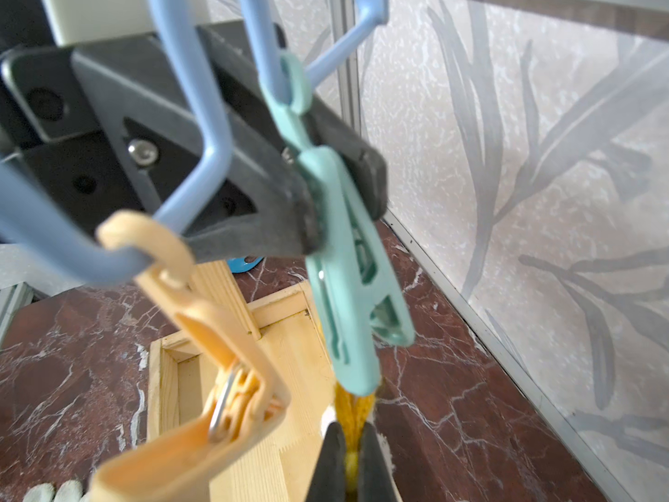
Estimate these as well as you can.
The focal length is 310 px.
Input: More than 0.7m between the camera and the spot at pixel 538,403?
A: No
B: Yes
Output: A
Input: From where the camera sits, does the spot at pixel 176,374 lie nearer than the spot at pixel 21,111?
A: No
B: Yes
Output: A
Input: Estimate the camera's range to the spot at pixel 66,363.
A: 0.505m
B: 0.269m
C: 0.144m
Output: A
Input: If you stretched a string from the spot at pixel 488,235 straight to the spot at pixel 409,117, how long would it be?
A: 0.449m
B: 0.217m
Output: B
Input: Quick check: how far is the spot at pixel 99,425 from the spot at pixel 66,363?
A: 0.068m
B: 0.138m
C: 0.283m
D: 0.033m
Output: B
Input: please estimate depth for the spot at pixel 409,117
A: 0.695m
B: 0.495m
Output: B
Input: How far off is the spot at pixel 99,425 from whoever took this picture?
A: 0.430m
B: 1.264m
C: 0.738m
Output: A
